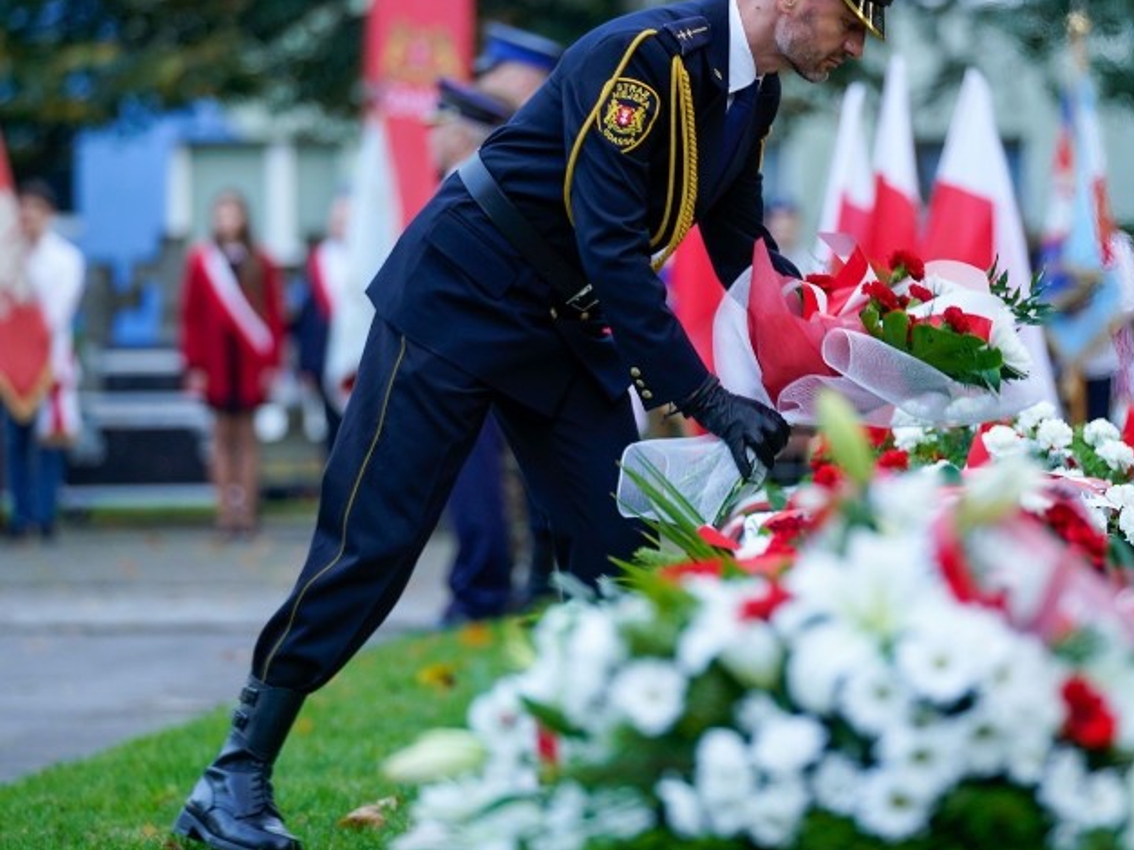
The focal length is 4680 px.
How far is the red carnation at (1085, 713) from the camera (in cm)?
570.3
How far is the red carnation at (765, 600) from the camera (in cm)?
598.0
